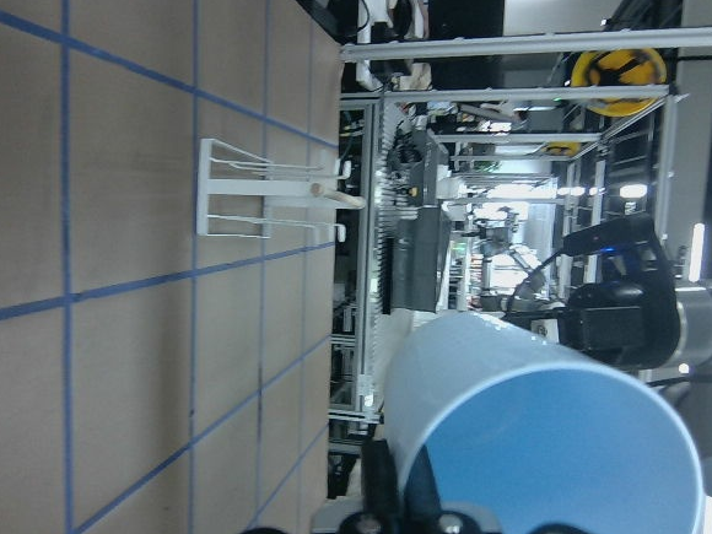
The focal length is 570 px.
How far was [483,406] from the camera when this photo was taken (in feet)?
0.704

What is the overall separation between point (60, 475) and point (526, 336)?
1.733ft

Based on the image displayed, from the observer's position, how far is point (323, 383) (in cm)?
142.3

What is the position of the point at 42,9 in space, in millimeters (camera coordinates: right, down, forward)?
(-271, -223, 488)

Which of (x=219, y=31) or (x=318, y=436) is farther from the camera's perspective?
(x=318, y=436)

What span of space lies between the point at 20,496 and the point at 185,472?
11.81 inches

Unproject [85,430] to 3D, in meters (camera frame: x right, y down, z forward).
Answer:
(-0.273, 0.165, 0.569)

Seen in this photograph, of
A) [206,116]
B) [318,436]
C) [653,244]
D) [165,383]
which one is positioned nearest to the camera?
[653,244]

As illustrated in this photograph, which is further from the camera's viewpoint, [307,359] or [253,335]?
[307,359]

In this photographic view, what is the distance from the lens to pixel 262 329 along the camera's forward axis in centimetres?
101.4

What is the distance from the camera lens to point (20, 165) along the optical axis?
474 mm

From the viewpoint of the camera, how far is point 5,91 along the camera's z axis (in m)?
0.455

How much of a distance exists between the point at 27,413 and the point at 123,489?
0.624ft

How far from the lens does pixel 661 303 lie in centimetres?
41.6

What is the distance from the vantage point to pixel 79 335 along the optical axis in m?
0.554

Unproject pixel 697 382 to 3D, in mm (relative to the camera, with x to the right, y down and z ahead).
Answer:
(285, 96, 476)

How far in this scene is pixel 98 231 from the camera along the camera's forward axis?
0.575 m

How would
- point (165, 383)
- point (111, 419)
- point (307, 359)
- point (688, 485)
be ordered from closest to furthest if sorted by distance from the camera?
point (688, 485)
point (111, 419)
point (165, 383)
point (307, 359)

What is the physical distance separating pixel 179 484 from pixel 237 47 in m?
0.632

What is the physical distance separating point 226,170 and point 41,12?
373 millimetres

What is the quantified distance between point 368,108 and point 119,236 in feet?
4.896

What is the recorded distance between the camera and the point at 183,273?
29.07 inches

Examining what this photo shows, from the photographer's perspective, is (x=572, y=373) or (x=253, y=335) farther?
(x=253, y=335)
